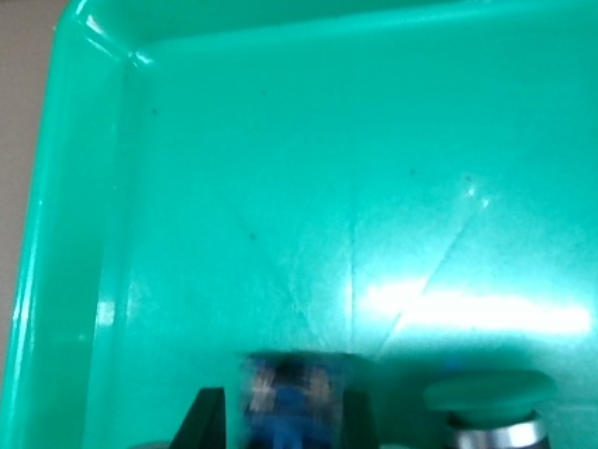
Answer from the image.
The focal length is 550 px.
Report the depth value at the blurred black-and-blue button at pixel (290, 427).
13.9 cm

Distance from the green tray at pixel (432, 141) to the green-capped button at pixel (495, 415)?
9.8 cm

How far away does the surface at (491, 266) sit from the point where this was shot?
18.4 cm

